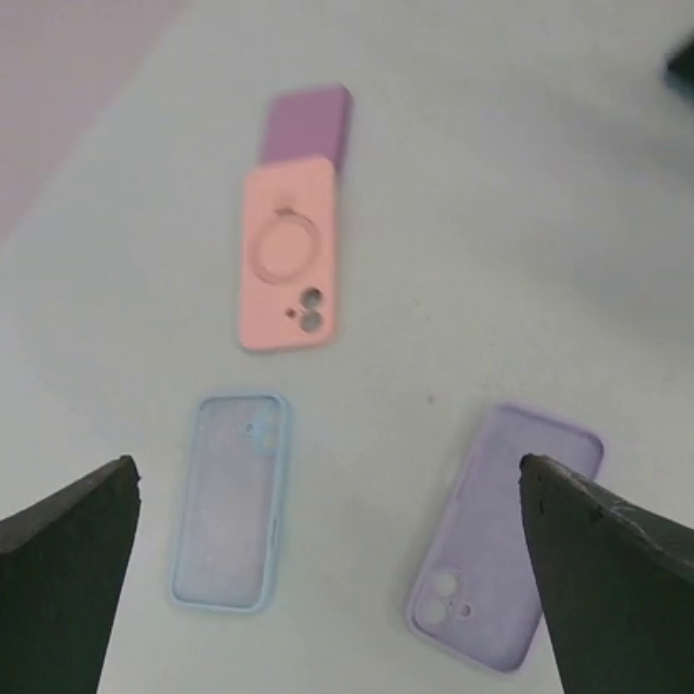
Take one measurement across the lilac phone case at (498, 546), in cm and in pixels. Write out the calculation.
Real size ≈ 14.9 cm
Edge pixels: (456, 654), (549, 420)
Size in the image = sqrt((549 - 456)^2 + (654 - 420)^2) = 252 px
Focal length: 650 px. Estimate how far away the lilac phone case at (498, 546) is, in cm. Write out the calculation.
Depth = focal length * real size / size in the image = 650 * 14.9 / 252 = 38.4 cm
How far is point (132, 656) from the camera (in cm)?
45.4
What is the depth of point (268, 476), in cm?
45.2
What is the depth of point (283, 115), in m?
0.53
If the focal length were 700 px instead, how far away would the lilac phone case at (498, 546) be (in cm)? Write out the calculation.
Depth = focal length * real size / size in the image = 700 * 14.9 / 252 = 41.4 cm
